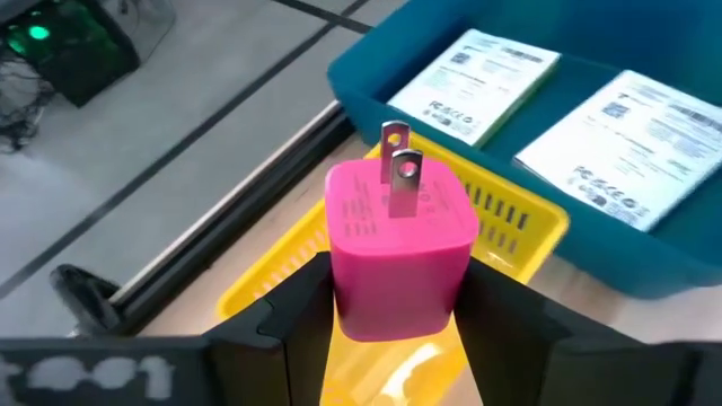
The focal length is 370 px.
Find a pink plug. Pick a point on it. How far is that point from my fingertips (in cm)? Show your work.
Where the fingertips would meet: pixel (397, 270), depth ~ 11.0 cm
Pink plug: pixel (402, 220), depth ~ 8.4 cm
Ahead = object depth - fingertip depth = 8.4 - 11.0 = -2.6 cm
Right of the fingertips ~ -0.1 cm
Down from the fingertips ~ -1.6 cm
Total distance = sqrt(ahead**2 + right**2 + down**2) = sqrt((-2.6)**2 + (-0.1)**2 + (-1.6)**2) = 3.1 cm
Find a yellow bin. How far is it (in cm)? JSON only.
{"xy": [395, 372], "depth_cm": 20.6}
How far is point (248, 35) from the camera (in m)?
2.148
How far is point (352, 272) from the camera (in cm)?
8.3
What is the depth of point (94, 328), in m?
0.236
